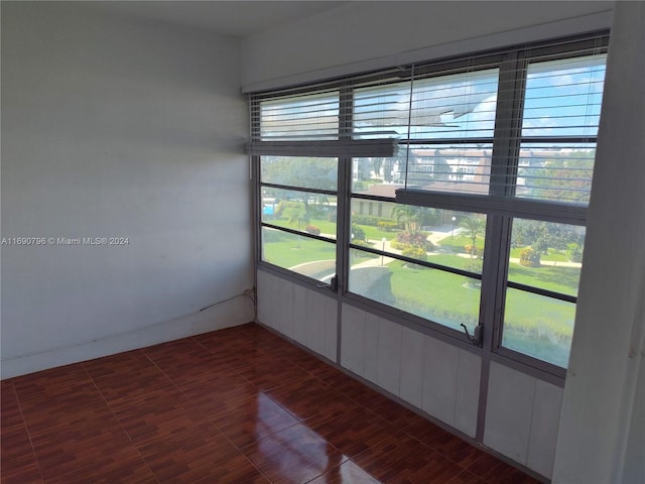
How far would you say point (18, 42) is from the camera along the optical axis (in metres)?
3.14

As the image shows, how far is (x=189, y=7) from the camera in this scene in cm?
328

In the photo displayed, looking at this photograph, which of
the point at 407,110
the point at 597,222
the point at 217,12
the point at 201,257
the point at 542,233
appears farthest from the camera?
the point at 201,257

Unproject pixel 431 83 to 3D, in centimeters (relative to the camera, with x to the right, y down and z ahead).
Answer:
(64, -93, 270)

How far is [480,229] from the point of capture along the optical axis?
8.57 feet

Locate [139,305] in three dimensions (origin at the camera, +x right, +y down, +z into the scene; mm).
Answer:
(-1573, 542, 3938)

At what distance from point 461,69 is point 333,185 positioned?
1.35 meters

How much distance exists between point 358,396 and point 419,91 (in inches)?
82.6

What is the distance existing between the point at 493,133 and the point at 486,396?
1481 mm

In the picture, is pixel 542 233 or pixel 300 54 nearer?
pixel 542 233

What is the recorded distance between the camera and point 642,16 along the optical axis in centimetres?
36

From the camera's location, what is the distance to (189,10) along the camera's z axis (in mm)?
3350

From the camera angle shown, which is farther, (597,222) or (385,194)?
(385,194)

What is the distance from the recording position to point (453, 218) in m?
2.74

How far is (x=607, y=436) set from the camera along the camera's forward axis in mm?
412

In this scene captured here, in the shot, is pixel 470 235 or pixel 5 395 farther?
pixel 5 395

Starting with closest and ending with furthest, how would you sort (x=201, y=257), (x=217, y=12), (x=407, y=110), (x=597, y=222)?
(x=597, y=222)
(x=407, y=110)
(x=217, y=12)
(x=201, y=257)

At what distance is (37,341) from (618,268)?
4.02 metres

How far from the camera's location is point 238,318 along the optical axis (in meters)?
4.56

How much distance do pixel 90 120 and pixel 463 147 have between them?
275 centimetres

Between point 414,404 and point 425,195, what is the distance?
142 centimetres

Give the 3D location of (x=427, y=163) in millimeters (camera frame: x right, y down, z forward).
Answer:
(630, -467, 2738)

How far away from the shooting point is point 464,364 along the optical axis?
8.99 feet
